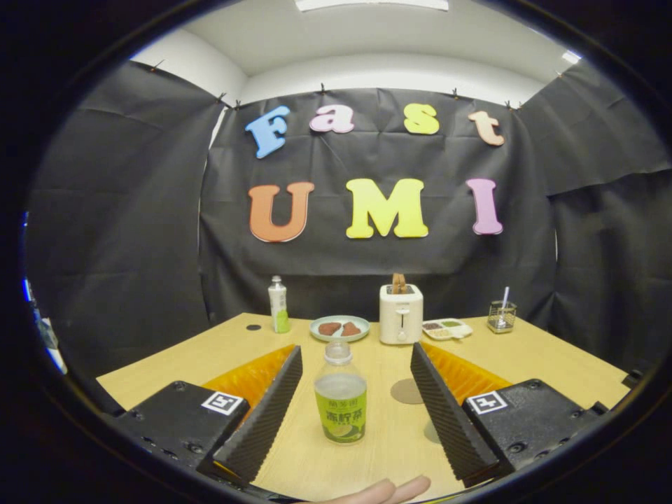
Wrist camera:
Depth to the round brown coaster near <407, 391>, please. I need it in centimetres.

31.4 cm from the camera.

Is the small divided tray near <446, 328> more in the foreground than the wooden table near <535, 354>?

no

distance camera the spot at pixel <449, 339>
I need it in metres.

0.522 m.

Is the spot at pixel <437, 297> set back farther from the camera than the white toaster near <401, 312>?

yes

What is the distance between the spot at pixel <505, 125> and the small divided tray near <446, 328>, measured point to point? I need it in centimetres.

~128.8 cm

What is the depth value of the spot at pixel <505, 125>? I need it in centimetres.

About 79.2 cm.

